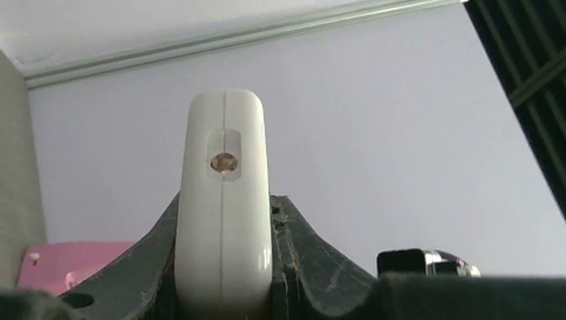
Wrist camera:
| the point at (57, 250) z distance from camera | 71.5 centimeters |
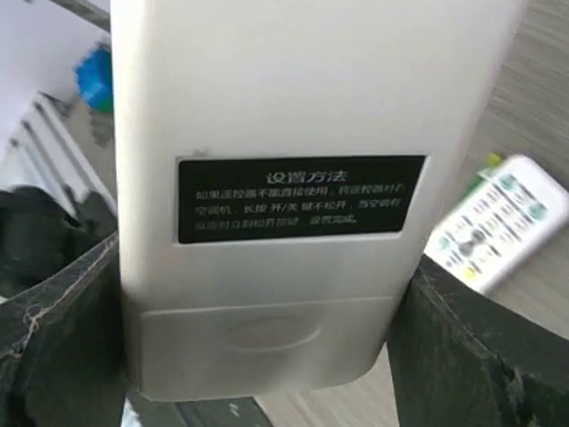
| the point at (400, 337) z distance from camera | 12.1 centimeters |
